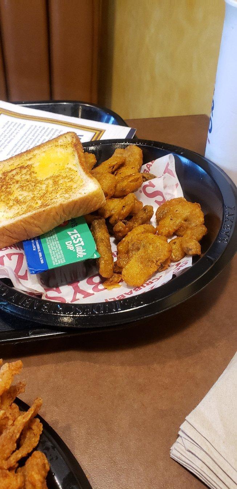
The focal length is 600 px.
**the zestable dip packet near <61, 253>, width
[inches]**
2.8 inches

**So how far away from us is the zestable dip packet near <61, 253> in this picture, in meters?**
0.582 meters

